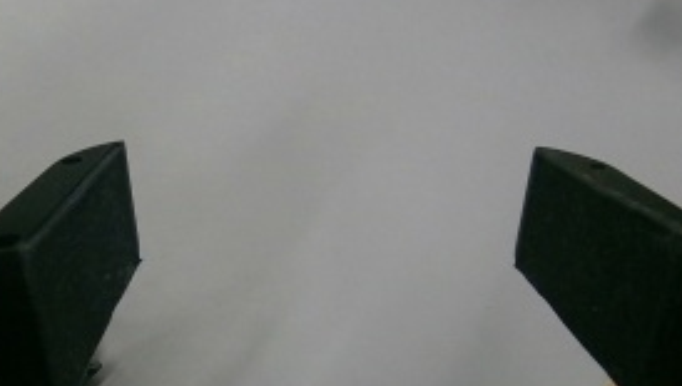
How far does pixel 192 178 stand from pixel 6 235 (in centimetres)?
13.8

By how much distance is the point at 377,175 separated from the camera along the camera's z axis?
8.55 inches

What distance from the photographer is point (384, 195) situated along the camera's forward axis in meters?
0.216

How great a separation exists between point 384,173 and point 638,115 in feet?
0.382

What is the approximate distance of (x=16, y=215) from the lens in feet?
0.248

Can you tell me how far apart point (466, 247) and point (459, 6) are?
0.112 meters

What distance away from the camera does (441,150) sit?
0.224 m

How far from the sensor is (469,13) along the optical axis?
0.817 ft

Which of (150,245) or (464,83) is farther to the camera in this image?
(464,83)

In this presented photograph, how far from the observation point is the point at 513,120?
0.233 metres

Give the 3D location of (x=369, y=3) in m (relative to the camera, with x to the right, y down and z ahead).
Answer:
(0.012, -0.084, 0.243)

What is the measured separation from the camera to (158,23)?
8.90 inches

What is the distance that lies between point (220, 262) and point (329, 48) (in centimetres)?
10.2

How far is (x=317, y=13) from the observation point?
23.8 cm

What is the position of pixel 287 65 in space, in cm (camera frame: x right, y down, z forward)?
(-2.3, -5.4, 22.9)

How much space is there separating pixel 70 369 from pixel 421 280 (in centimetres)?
14.7

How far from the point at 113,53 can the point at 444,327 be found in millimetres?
172

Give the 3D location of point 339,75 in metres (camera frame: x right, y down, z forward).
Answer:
(-0.001, -0.049, 0.228)

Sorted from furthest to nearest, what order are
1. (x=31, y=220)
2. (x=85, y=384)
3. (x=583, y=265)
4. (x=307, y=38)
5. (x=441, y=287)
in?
(x=307, y=38)
(x=441, y=287)
(x=85, y=384)
(x=583, y=265)
(x=31, y=220)

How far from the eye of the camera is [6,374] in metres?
0.074

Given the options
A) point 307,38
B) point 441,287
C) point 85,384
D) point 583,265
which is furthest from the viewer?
point 307,38

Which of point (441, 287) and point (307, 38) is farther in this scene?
point (307, 38)

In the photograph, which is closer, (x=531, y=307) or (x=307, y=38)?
(x=531, y=307)
